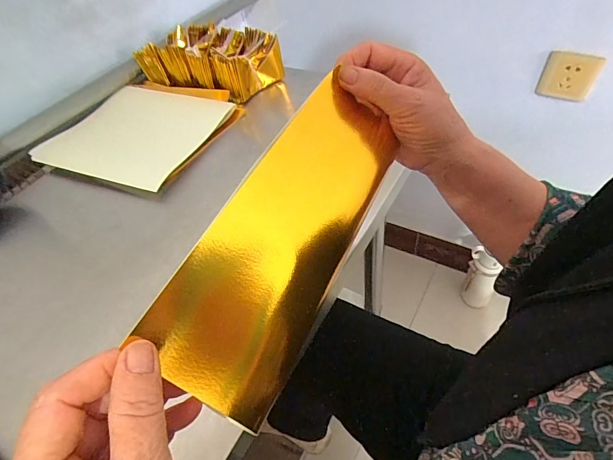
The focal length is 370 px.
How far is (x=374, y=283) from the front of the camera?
102.3cm

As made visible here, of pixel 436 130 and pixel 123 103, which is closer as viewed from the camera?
pixel 436 130

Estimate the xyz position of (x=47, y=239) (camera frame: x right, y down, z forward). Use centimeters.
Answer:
(-34.1, 1.3, 49.5)

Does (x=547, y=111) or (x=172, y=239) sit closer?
(x=172, y=239)

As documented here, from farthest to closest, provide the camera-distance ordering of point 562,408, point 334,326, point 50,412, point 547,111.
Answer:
point 547,111 > point 334,326 > point 562,408 > point 50,412

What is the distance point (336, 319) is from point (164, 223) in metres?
0.271

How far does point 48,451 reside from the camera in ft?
0.477

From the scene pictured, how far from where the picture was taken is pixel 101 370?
166 mm

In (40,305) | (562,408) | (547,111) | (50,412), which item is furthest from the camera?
(547,111)

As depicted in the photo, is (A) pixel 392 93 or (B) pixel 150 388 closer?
(B) pixel 150 388

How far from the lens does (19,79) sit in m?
0.620

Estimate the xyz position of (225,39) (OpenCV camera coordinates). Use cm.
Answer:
(-14.4, -34.0, 66.8)

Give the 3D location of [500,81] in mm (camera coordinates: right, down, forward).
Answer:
(380, -292, 736)

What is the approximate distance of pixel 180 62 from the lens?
63.5 cm

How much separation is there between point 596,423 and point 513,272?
215 millimetres

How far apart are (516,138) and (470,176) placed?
24.28 inches

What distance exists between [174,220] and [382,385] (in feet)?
1.151

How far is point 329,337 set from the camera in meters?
0.538

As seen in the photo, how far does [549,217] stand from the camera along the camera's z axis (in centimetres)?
33.8

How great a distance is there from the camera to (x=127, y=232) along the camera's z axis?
47.3cm

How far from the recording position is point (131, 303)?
0.409 m

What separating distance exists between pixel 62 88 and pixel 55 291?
42.5 cm

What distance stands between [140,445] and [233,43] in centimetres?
64.7
